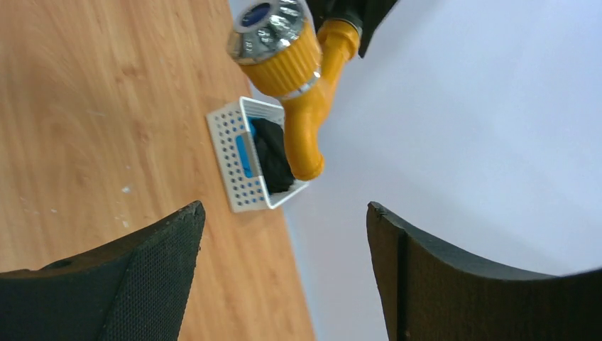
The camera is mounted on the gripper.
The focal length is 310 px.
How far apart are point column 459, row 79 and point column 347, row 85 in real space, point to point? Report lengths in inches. roughly 10.1 in
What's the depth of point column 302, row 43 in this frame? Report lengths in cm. 12.8 cm from the camera.
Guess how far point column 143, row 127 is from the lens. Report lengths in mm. 415 mm from the camera.
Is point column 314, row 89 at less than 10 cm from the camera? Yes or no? no
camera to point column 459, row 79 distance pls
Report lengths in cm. Roughly 69.8 cm.
